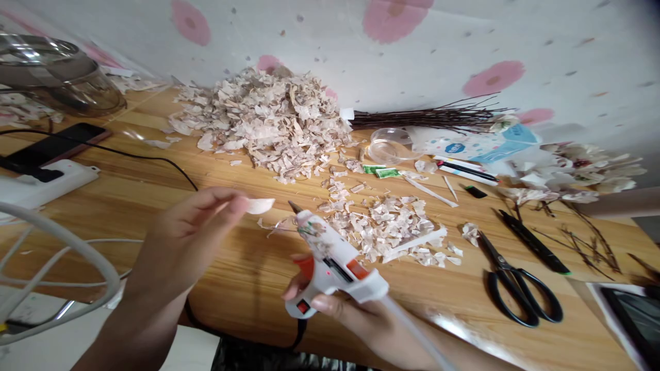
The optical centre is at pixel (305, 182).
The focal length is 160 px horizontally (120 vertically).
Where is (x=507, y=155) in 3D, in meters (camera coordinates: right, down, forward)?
(0.452, -0.081, 0.363)

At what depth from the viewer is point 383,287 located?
0.395 ft

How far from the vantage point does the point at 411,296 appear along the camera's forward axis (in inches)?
9.54

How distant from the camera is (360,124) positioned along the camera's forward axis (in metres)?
0.427

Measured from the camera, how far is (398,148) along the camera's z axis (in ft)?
1.264

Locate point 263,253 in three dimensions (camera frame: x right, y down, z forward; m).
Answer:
(-0.062, 0.144, 0.247)

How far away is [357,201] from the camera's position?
0.314m

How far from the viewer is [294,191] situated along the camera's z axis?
312 millimetres

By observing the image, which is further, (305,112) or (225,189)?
(305,112)

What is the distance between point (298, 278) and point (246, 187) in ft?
0.696

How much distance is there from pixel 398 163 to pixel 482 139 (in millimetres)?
167

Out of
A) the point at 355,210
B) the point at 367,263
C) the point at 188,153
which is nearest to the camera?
the point at 367,263

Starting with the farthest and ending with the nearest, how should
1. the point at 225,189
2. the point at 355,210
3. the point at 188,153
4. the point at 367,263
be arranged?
the point at 188,153 > the point at 355,210 > the point at 367,263 > the point at 225,189

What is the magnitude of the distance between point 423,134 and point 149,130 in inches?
26.16

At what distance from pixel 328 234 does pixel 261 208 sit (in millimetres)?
66

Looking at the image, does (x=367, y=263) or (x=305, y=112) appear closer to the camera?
(x=367, y=263)

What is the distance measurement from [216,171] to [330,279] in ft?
0.976

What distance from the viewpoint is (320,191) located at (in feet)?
1.039

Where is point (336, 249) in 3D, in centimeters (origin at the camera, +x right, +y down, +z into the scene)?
(2.8, 7.4, 13.6)

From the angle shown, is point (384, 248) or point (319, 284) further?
point (384, 248)

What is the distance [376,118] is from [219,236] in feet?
1.507

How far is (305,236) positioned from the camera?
153 millimetres

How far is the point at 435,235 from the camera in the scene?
0.922 ft
